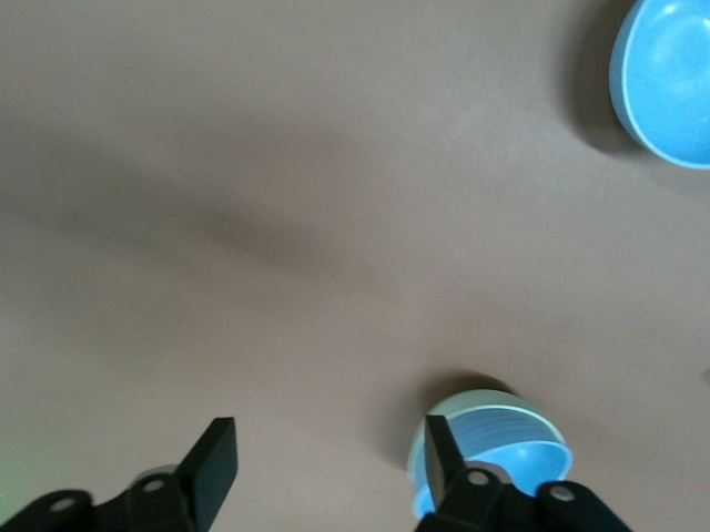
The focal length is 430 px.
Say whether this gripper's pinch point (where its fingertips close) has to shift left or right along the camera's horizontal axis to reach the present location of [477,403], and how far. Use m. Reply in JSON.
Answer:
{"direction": "right", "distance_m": 0.109}

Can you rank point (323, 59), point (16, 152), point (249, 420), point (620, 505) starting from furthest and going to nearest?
point (620, 505)
point (249, 420)
point (16, 152)
point (323, 59)

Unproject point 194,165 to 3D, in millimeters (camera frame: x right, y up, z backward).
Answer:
(-127, 82, -333)

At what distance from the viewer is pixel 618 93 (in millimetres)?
274

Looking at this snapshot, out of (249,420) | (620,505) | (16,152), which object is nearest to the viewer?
(16,152)

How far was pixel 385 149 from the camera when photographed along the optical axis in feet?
1.069

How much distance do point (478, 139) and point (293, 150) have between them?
0.140 metres

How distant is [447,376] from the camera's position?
1.302 feet

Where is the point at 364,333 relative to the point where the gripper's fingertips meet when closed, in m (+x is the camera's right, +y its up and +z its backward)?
(0.016, 0.007, -0.219)

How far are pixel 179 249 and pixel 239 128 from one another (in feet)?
0.374

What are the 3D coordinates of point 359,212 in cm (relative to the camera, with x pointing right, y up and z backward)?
(0.1, 4.7, -34.4)

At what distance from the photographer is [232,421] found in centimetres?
15.6

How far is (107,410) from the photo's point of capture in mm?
419

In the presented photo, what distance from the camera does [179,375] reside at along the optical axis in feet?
1.320

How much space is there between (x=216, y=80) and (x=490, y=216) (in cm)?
23.1

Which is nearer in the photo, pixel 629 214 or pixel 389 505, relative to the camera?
pixel 629 214

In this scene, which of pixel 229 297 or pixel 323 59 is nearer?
pixel 323 59

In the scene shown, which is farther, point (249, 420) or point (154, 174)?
point (249, 420)

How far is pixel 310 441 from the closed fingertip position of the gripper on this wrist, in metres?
0.288

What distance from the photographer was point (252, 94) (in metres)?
0.313

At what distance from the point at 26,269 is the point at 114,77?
0.187 metres

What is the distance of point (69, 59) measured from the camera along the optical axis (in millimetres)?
307

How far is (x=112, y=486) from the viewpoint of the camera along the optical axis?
455 millimetres

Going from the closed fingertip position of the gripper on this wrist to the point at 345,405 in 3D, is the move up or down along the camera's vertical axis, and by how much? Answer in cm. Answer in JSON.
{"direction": "down", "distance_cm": 6.6}

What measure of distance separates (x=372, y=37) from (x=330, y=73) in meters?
0.038

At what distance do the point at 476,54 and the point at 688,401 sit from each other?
371 millimetres

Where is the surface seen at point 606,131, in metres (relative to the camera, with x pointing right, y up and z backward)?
(0.184, 0.104, -0.317)
